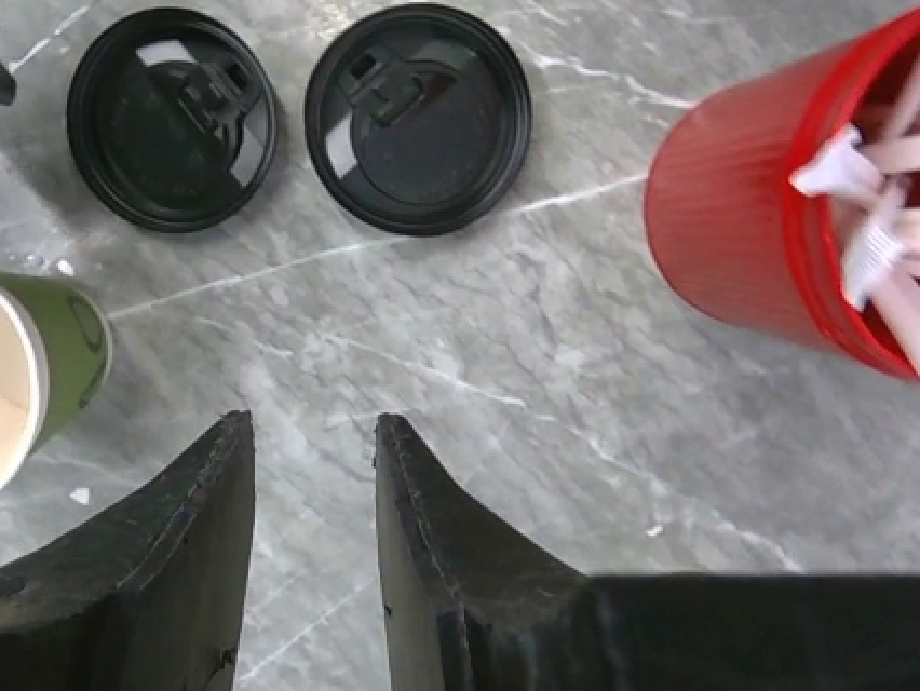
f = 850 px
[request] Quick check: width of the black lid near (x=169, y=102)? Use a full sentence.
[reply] To fit around the black lid near (x=169, y=102), the fingers should spread 9.2 centimeters.
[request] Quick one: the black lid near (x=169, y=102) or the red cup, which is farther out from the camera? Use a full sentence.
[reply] When the red cup and the black lid near (x=169, y=102) are compared by camera distance, the farther is the black lid.
